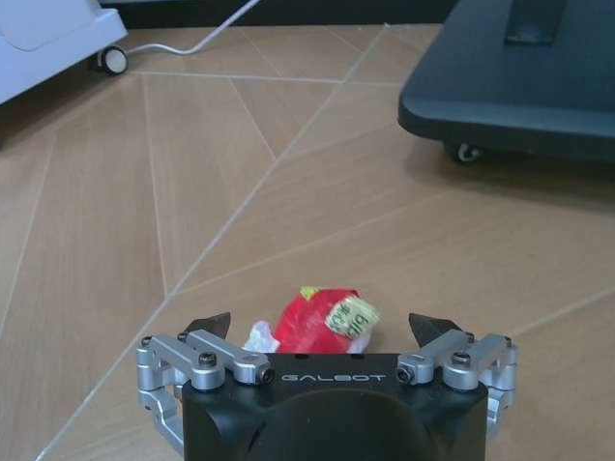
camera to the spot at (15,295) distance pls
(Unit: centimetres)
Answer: About 34.0 cm.
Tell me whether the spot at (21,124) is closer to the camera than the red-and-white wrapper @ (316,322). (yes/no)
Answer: No.
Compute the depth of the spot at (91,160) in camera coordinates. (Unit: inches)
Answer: About 19.7 in.
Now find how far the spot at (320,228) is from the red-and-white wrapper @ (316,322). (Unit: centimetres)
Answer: About 13.7 cm.
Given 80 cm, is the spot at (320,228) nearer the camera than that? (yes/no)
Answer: Yes.
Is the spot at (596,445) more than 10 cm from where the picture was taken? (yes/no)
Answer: Yes.
